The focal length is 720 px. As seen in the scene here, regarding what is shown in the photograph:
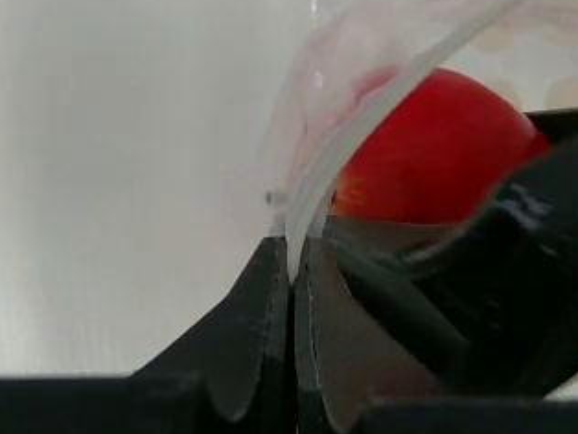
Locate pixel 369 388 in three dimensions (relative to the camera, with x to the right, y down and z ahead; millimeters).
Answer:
(8, 18, 77)

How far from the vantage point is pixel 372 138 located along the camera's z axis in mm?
176

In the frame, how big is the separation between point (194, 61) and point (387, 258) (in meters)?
0.233

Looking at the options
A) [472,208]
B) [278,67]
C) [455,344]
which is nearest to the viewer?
[455,344]

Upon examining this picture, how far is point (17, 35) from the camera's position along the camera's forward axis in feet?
1.038

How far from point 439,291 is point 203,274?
0.234 meters

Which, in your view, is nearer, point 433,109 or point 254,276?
point 254,276

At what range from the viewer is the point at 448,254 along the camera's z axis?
0.344 feet

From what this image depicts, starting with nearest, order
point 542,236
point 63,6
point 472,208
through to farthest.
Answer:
point 542,236 → point 472,208 → point 63,6

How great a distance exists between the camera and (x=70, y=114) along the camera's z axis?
322 millimetres

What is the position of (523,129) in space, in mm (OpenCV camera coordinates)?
(61, -23, 185)

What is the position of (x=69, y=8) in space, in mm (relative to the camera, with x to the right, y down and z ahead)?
(-101, -96, 323)

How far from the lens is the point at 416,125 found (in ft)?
0.576

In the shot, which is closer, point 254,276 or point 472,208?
point 254,276

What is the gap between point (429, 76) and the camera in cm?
18.2

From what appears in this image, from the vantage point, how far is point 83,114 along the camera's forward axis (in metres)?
0.324

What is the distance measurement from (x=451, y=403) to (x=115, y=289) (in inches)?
12.01

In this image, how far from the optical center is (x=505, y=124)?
180mm

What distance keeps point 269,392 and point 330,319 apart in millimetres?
24

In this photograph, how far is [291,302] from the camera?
10.9 centimetres

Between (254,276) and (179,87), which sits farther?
(179,87)

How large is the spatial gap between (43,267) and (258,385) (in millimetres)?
262

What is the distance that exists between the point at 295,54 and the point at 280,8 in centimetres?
2.4
